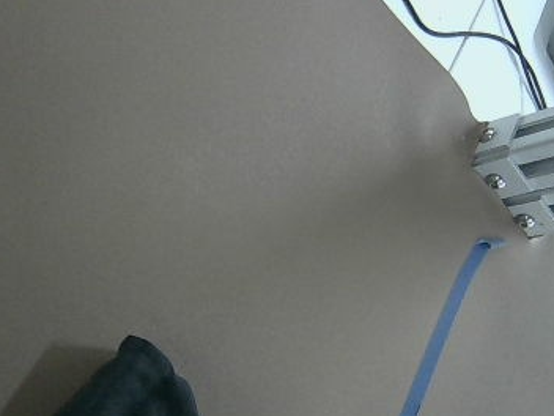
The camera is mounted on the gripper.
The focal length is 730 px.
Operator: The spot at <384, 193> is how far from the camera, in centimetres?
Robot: Around 36 centimetres.
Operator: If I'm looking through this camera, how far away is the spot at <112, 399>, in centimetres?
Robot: About 24 centimetres.
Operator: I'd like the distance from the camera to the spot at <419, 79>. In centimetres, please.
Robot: I'd say 39 centimetres.
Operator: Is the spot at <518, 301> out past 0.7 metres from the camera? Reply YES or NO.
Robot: NO
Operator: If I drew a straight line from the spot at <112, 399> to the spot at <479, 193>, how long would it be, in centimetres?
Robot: Roughly 25 centimetres.
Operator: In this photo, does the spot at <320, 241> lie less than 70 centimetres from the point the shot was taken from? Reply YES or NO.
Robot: YES
